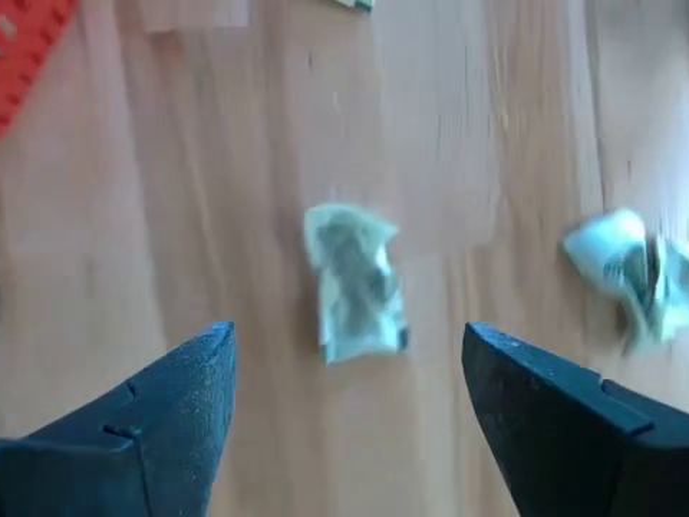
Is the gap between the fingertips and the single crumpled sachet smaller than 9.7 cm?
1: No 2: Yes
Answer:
2
